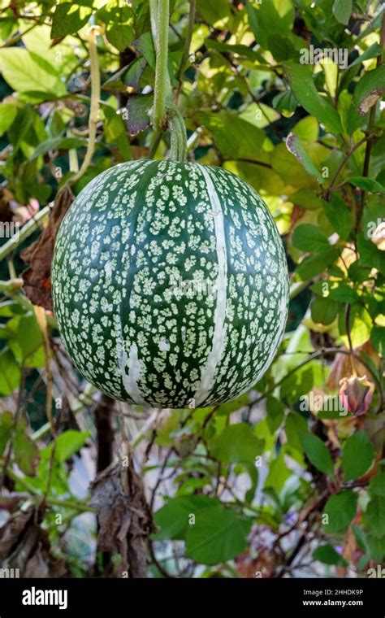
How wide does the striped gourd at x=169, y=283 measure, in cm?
Probably around 19.4 cm.

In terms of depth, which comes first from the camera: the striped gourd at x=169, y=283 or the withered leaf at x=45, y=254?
The striped gourd, it seems.

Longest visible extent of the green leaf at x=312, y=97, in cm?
Around 7.3 cm long.

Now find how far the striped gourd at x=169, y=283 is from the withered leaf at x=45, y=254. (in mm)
It's about 268 mm.

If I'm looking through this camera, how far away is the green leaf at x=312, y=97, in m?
I'd say 0.945 m.

